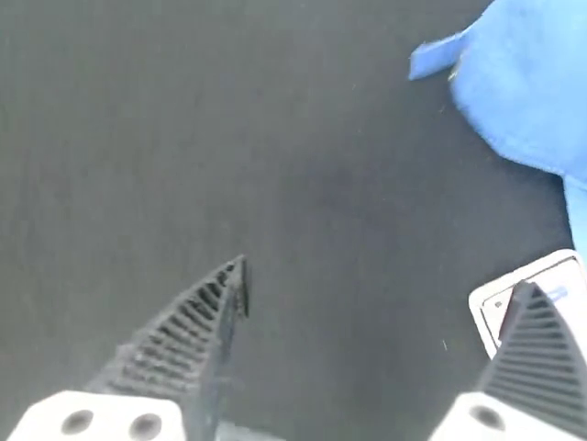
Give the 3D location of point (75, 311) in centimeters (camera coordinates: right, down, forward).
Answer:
(-9.8, 4.4, 19.2)

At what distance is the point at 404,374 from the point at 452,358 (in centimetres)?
2.8

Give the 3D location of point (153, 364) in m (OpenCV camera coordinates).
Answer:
(-0.028, 0.031, 0.088)

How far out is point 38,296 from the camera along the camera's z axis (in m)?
0.190

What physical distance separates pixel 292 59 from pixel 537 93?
12.4 centimetres

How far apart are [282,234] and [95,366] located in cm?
10.5

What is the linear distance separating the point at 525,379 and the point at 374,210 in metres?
0.144

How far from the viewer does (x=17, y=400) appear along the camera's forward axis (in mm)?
184

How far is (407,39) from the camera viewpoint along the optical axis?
0.234 m

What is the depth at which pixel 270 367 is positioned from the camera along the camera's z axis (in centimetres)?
20.4

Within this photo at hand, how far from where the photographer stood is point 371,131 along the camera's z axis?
0.224 meters

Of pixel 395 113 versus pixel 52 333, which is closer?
pixel 52 333

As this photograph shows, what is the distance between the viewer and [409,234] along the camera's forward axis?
222 mm

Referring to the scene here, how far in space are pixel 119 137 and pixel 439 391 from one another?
0.678ft

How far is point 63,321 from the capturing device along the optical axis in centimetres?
19.1

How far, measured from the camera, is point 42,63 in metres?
0.203

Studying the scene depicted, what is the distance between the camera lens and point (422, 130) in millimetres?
229

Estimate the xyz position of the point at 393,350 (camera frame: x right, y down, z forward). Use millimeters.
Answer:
(54, 70, 215)

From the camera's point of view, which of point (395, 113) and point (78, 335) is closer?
point (78, 335)

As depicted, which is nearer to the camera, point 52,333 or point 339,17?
point 52,333

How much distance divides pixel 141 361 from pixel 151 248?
0.390 feet
